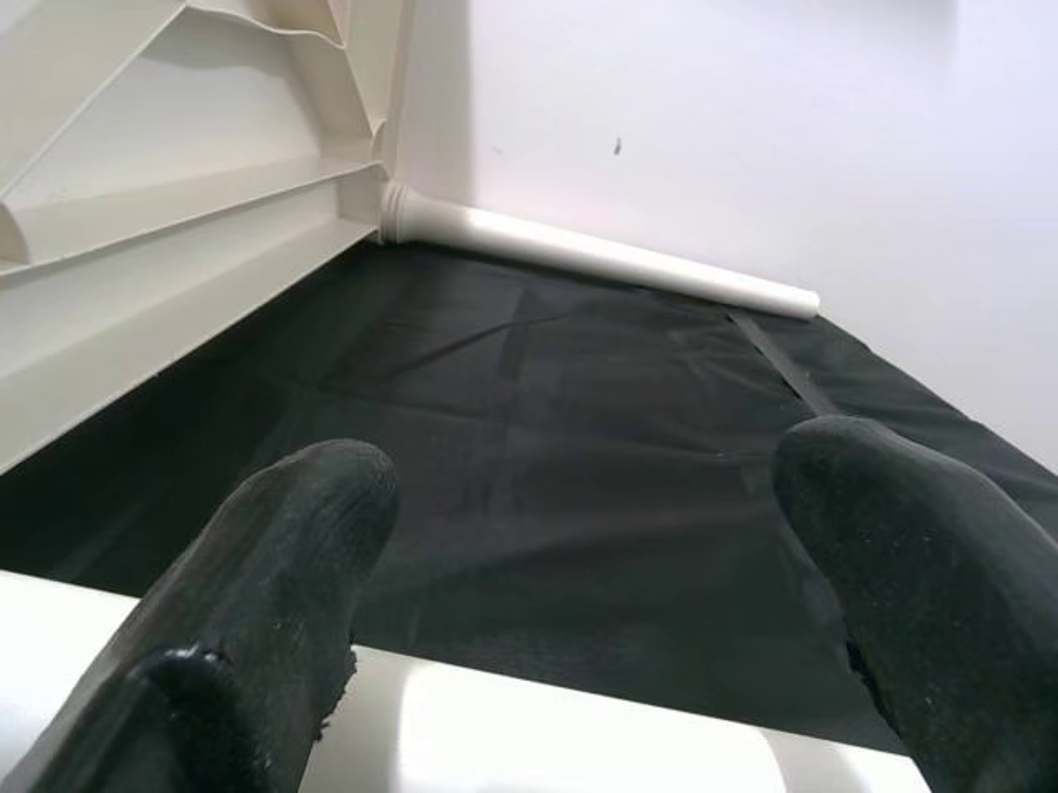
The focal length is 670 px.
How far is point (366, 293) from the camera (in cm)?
40.8
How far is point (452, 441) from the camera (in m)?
0.259
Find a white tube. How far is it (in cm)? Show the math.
Position in the image: (414, 215)
Endpoints: (383, 210), (791, 316)
Size in the image = √((791 − 383)² + (316 − 210)²) = 422 px
True size ≈ 34.5 cm
Depth = focal length × true size ÷ size in the image = 670 × 34.5 ÷ 422 = 54.8 cm
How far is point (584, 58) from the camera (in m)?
0.539
